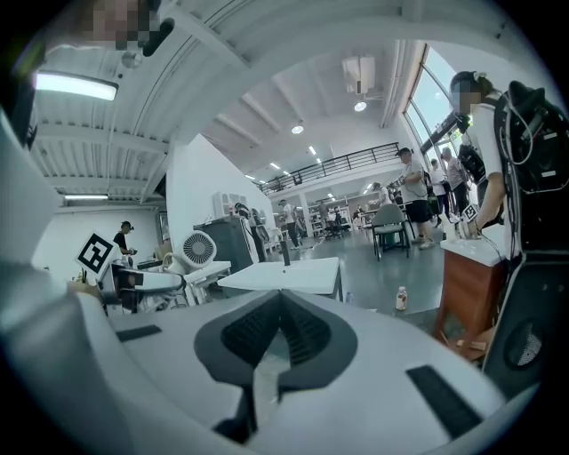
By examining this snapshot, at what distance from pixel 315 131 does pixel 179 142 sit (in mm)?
6599

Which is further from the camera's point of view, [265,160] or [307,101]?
[265,160]

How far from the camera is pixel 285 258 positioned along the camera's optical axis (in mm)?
912

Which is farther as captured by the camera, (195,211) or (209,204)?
(209,204)

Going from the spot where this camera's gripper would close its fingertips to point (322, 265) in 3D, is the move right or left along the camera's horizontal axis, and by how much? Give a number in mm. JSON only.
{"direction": "right", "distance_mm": 237}

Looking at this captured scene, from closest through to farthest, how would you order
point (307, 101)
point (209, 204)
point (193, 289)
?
point (193, 289), point (209, 204), point (307, 101)

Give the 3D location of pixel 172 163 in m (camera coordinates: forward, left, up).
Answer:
(1.461, 1.571, 0.856)

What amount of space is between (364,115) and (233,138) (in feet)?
21.972

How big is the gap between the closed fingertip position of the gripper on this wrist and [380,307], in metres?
1.191

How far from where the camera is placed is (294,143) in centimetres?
668.7

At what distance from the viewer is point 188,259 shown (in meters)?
0.203

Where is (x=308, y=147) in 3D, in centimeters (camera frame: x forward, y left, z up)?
(661.5, -126.2, 410.9)

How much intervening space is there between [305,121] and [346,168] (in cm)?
320.1

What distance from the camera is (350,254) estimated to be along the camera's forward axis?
2344 millimetres

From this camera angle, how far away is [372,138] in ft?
16.472

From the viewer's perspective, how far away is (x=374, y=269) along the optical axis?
1476mm

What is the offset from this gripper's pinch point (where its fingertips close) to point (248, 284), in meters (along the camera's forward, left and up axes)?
(0.572, 0.190, -0.279)

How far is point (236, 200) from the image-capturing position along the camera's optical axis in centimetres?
338.5

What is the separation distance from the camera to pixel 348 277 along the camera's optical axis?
148.4cm

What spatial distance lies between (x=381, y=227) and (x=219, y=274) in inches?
88.78

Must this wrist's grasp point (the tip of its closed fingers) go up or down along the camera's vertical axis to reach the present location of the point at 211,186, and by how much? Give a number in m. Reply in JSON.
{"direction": "up", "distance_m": 0.977}

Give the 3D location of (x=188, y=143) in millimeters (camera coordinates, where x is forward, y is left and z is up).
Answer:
(1639, 1494, 1257)

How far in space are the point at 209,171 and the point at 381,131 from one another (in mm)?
7417

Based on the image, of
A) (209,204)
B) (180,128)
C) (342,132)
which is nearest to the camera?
(180,128)

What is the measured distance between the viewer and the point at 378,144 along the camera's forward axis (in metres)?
4.952

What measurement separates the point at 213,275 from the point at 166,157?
2177 mm

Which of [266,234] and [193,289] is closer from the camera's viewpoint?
[193,289]
